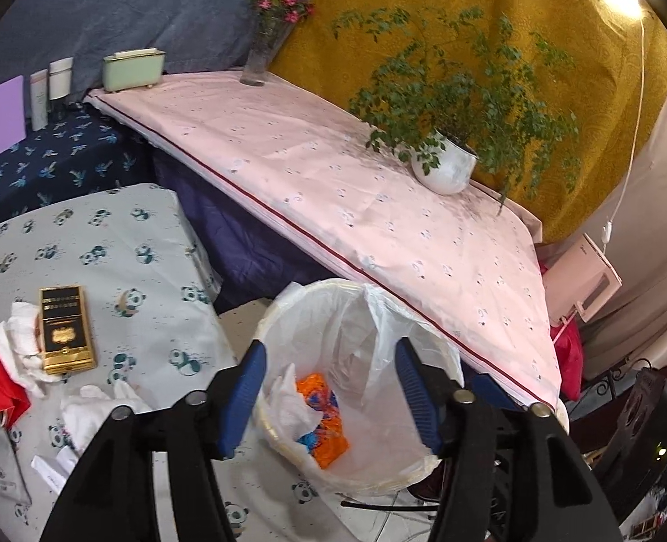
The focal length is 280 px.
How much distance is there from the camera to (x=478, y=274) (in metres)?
0.453

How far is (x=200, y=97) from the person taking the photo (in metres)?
0.588

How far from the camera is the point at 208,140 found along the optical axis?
40.5 centimetres

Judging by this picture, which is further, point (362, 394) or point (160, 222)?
point (362, 394)

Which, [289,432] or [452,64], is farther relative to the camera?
[452,64]

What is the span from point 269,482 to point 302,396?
248 millimetres

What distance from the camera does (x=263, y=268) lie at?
2.296ft

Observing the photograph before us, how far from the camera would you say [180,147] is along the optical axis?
39.1 centimetres

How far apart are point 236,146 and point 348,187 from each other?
0.212 m

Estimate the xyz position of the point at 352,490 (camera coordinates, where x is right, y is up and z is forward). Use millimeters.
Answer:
(17, -187, 182)

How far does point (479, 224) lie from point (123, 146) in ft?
3.053

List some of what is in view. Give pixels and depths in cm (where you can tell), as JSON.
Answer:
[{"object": "white cloth", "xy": [289, 411], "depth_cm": 39.5}, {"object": "orange wrapper", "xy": [308, 439], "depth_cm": 38.2}, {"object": "gold box", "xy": [65, 333]}, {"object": "bin", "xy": [436, 342], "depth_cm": 33.4}, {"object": "paper slip", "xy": [48, 468]}, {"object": "panda-print table", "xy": [103, 257], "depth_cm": 24.5}]

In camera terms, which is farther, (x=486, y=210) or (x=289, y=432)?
(x=486, y=210)

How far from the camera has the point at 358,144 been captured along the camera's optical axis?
670 millimetres

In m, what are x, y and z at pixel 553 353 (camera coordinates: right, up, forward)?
(0.427, -0.160, 0.394)

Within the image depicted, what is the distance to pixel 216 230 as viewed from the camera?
68.2cm

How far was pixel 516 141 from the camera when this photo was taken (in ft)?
1.792

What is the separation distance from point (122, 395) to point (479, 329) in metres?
0.432
